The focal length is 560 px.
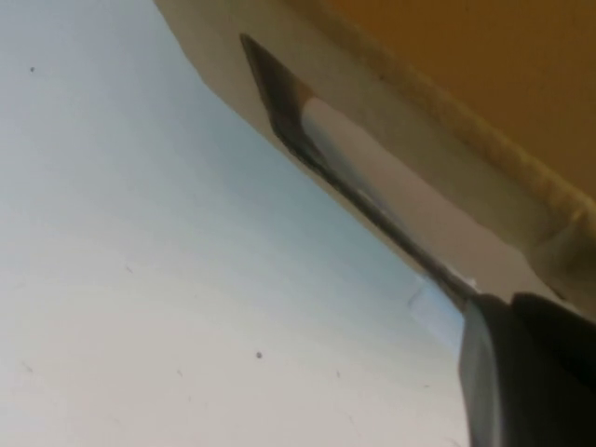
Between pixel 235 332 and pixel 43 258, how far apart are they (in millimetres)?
131

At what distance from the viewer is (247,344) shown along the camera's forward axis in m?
0.343

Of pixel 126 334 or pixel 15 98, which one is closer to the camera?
pixel 126 334

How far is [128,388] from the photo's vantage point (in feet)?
1.092

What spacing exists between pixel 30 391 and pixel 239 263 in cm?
14.3

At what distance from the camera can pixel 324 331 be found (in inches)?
13.67

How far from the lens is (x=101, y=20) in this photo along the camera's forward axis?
42.1cm

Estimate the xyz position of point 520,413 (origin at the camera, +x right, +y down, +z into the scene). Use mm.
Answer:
(29, 23, 71)

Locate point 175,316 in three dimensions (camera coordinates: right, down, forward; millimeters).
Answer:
(-71, 53, 348)

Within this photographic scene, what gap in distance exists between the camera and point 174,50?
41.3cm

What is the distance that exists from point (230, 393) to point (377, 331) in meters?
0.096

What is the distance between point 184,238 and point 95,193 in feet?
0.224

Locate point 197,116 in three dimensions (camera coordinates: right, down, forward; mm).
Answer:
(-65, -80, 395)

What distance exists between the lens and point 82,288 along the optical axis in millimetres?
352

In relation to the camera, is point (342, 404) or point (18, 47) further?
point (18, 47)

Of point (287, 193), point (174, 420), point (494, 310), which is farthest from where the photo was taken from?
point (287, 193)

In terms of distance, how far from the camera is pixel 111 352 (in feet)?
1.114

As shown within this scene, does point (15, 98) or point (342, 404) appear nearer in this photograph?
point (342, 404)

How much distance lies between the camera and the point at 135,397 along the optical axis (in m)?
0.331

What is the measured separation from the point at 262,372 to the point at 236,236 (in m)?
0.088

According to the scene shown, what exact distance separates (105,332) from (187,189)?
4.14 inches

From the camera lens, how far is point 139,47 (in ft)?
1.356

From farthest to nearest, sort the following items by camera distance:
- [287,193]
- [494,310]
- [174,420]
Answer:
[287,193] → [174,420] → [494,310]
